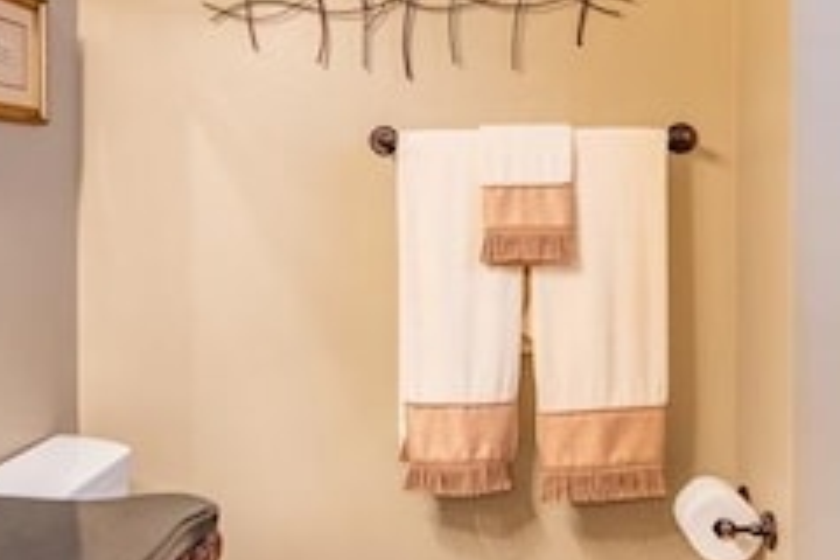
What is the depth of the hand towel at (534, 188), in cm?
177.0
